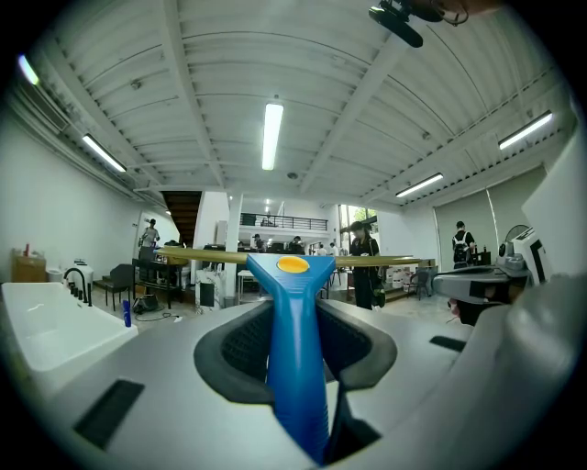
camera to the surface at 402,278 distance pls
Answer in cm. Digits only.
355.9

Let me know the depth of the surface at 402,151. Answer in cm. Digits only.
204.5

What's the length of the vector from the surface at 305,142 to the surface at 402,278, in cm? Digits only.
459.2

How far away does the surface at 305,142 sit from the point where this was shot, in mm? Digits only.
2189

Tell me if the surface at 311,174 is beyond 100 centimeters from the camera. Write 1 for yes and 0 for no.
1

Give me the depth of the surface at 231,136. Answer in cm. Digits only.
199.8

